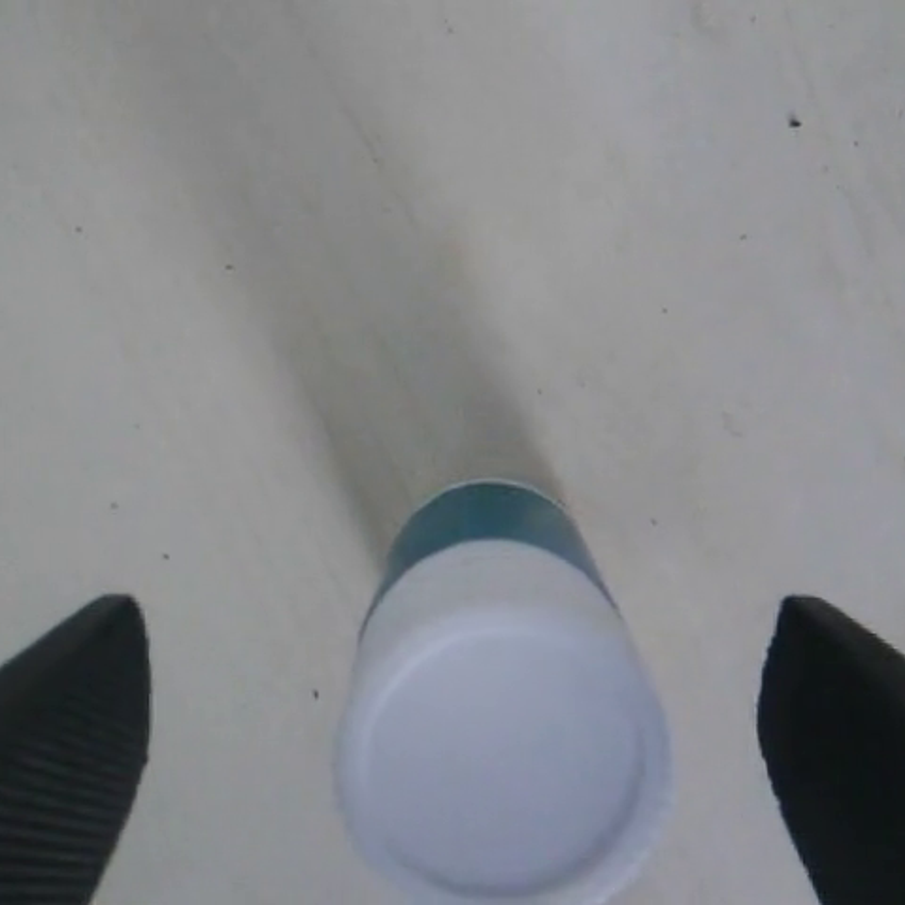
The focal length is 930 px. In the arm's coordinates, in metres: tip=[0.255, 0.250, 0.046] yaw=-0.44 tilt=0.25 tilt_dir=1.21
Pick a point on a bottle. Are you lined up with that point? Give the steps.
Bottle: pixel (508, 741)
Where the gripper would land: (464, 661)
Offset right in the image ~ 0.004 m
Offset up in the image ~ 0.000 m
Image right, in the arm's axes = (cos(yaw), sin(yaw)) = (cos(-0.44), sin(-0.44)) = (0.905, -0.426)
Image up, in the arm's axes = (-sin(yaw), cos(yaw)) = (0.426, 0.905)
Move = offset right * image right + offset up * image up = 0.004 * (0.905, -0.426) + 0.000 * (0.426, 0.905) = (0.004, -0.002) m
New position = tip + move = (0.255, 0.250) + (0.004, -0.002) = (0.259, 0.248) m
Length of the move = sqrt(0.004**2 + (-0.002)**2) = 0.004 m
Lined up (within 0.02 m)? 0.004 < 0.02, so yes
